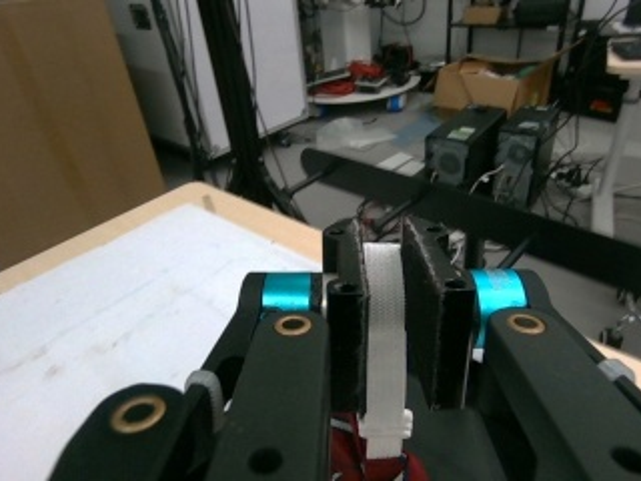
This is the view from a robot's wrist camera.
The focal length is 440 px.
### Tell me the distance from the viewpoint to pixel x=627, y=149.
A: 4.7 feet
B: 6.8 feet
B

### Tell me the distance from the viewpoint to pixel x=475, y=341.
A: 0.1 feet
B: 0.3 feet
B

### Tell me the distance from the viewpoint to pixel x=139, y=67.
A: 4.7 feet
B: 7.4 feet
B

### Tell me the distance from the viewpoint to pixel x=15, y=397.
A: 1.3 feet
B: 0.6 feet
A

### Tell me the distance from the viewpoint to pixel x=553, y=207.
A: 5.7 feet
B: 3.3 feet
A

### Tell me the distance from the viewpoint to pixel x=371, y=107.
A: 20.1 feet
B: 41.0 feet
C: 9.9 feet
C

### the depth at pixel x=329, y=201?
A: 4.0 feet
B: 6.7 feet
B

